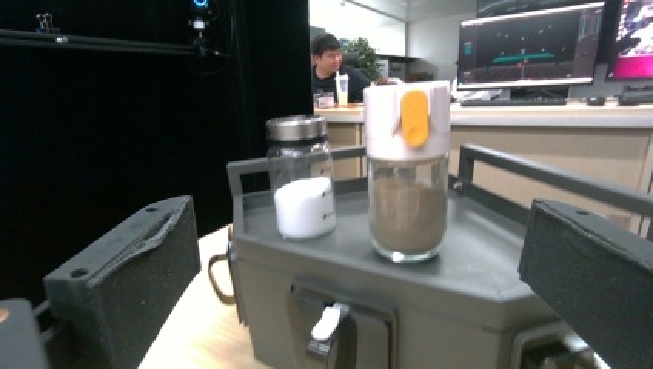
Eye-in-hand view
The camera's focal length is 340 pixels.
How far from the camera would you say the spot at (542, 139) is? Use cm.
143.5 centimeters
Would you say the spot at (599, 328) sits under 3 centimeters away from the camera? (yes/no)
No
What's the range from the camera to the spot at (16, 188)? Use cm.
97.5 centimeters
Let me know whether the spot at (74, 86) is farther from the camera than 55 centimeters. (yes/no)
Yes
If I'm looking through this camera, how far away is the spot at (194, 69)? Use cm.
144.6 centimeters
